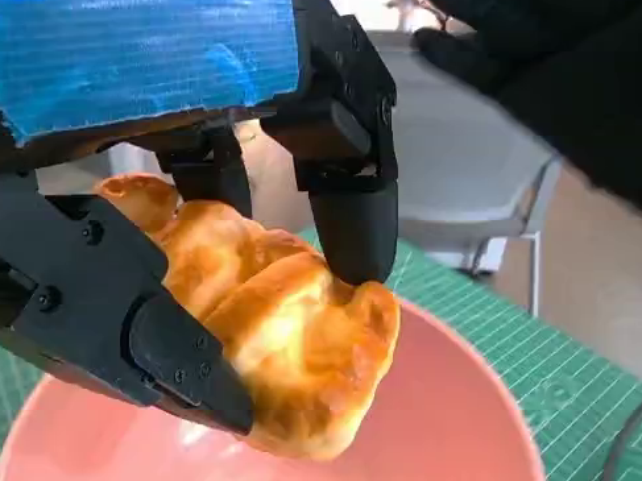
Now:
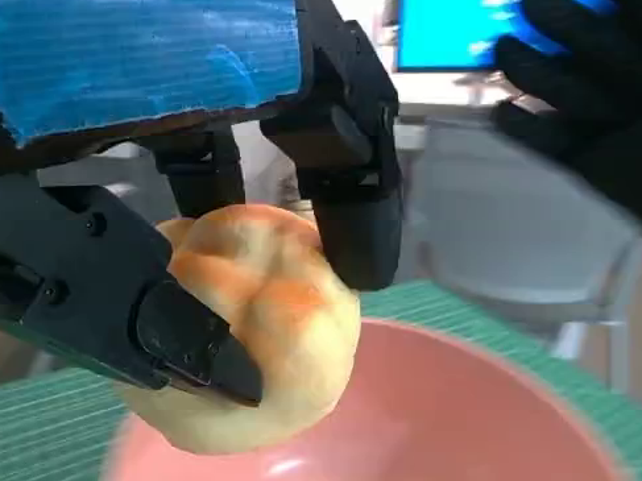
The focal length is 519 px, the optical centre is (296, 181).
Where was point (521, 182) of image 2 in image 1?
[448, 108]
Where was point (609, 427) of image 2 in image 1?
[521, 346]
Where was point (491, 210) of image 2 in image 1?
[420, 136]
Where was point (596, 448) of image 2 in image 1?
[502, 386]
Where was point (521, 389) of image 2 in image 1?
[436, 333]
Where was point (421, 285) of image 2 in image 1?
hidden
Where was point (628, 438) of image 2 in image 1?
[536, 354]
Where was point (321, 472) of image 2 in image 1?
hidden
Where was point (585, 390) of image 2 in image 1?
[501, 313]
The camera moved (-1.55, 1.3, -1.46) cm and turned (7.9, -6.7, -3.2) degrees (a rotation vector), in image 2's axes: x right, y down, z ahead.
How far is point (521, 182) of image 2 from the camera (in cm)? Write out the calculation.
In image 1: (448, 108)
Lens distortion: small
Corrected for the turn = (448, 108) rotated by (-7.9, 6.7, 3.2) degrees = (517, 189)
Parallax in y = 189 - 182 = 7 px, too small to triangulate
Estimated depth ≈ 103.9 cm
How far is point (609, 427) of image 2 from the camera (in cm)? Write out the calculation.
In image 1: (521, 346)
Lens distortion: small
Corrected for the turn = (521, 346) rotated by (-7.9, 6.7, 3.2) degrees = (601, 458)
Parallax in y = 458 - 427 = 31 px
Pixels from centre = 458 - 181 = 277 px
Depth = (focal length · move down - pixels from centre · move ahead) / parallax = (519 · 1.3 - 277 · (-1.46)) / 31 = (674.7 - (-404.42)) / 31 = 1079.12 / 31 = 34.8 cm
